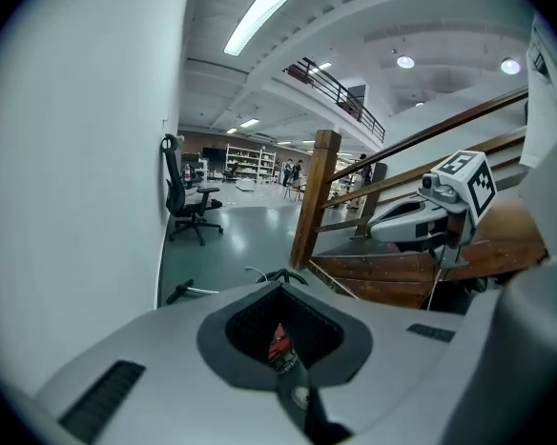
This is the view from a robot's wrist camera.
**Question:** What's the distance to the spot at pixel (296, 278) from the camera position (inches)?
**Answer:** Somewhere near 50.8 inches.

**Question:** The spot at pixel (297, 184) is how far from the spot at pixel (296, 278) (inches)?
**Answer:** About 177.2 inches.

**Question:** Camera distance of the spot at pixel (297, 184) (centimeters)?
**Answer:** Roughly 530.0 centimeters.

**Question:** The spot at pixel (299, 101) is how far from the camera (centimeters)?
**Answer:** About 240.2 centimeters.

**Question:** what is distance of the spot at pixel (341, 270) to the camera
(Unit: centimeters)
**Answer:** It's 112.8 centimeters away.

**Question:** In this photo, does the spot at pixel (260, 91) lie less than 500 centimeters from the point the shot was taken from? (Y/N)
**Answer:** Y

